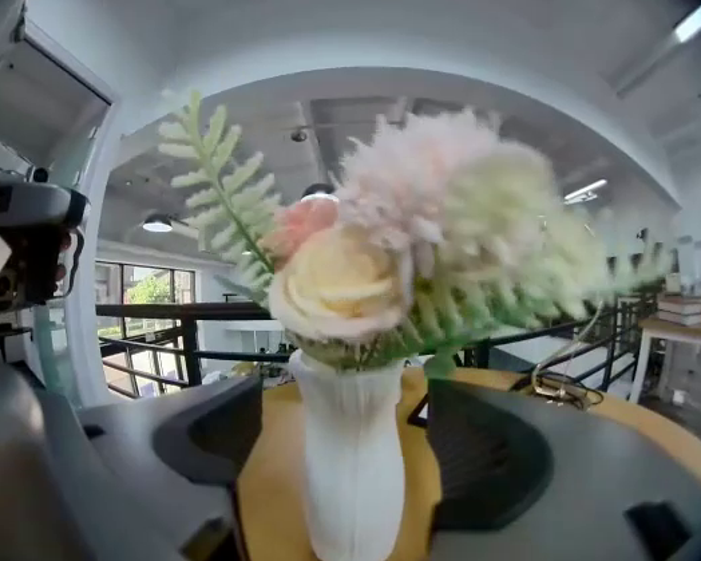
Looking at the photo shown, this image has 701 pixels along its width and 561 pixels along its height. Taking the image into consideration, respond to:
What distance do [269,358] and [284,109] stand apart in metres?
3.165

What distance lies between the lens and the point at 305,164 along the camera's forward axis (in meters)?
3.647

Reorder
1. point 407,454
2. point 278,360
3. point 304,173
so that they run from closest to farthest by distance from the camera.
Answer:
point 407,454, point 278,360, point 304,173

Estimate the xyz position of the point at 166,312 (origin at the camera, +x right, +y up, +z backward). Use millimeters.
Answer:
(-881, -152, -747)

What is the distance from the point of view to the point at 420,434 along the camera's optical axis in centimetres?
30.3

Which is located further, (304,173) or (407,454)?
(304,173)

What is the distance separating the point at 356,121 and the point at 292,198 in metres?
2.808

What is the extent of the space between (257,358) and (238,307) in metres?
0.228

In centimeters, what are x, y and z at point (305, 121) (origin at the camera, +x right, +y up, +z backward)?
(-65.1, 243.3, -256.8)

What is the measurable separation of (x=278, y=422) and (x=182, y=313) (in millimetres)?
739

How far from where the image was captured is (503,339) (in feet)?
2.486

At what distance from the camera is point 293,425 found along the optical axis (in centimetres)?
36.2

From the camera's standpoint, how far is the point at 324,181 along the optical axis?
4328 millimetres

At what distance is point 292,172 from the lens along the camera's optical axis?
383.4 centimetres

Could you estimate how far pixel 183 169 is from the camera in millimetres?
2694

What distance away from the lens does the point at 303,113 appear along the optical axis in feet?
7.860

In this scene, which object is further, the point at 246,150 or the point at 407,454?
the point at 246,150
